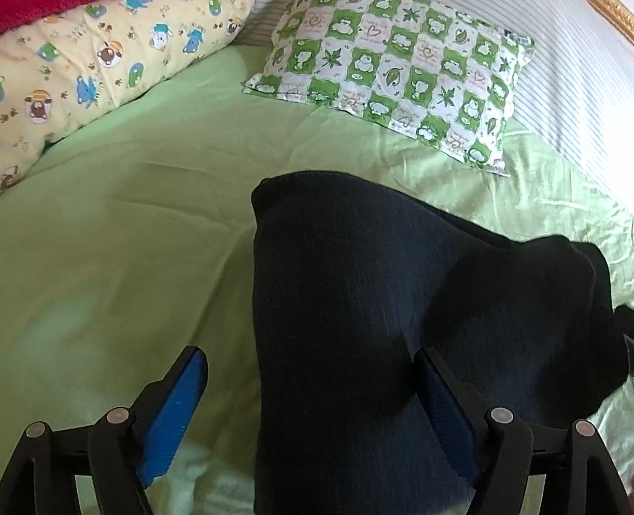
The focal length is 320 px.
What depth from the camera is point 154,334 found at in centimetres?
15.9

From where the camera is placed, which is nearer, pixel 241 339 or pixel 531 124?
pixel 241 339

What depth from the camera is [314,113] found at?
370 mm

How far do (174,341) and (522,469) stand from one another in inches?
6.60

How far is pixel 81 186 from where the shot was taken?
0.209 metres

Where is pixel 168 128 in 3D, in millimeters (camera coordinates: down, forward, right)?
(-134, 286, -152)

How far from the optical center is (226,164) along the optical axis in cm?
26.7

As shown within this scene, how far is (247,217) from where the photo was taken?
0.234m

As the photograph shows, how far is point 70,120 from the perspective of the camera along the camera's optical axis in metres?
0.230

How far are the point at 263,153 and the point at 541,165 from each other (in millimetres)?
445

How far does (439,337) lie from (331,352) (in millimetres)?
56

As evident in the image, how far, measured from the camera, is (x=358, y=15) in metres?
0.330

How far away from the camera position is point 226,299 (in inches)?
7.35

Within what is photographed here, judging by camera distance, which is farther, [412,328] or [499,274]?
[499,274]

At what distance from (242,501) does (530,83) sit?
624 mm

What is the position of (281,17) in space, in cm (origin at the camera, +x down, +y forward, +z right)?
(-35.6, 37.5, -5.1)

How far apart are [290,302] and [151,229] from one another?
133 millimetres

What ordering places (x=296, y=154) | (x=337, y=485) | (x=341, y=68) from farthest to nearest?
(x=341, y=68)
(x=296, y=154)
(x=337, y=485)

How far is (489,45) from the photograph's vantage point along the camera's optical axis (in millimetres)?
332

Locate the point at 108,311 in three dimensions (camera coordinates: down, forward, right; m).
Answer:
(0.031, 0.158, -0.123)

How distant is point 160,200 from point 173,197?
0.035 ft

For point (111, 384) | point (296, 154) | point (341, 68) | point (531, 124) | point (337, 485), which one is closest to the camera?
point (337, 485)

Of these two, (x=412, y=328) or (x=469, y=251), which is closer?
(x=412, y=328)
